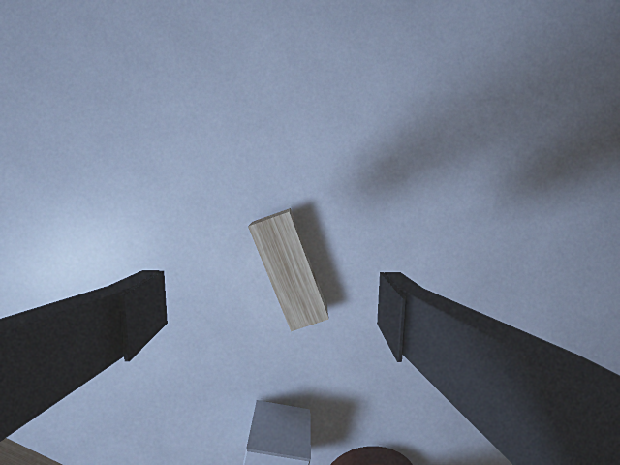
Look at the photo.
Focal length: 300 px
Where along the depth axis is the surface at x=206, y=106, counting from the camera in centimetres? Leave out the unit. 20.5
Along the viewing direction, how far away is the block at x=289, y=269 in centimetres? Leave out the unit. 21.4
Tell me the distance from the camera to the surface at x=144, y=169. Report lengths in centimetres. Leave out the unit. 21.4
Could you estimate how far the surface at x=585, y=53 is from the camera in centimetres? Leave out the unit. 20.1
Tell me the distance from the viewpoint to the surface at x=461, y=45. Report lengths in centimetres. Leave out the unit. 19.9
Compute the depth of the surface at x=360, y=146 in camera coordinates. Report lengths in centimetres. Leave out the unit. 21.3
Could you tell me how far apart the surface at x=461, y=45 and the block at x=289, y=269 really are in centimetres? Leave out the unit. 19.1
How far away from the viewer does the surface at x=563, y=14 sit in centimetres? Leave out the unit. 19.5
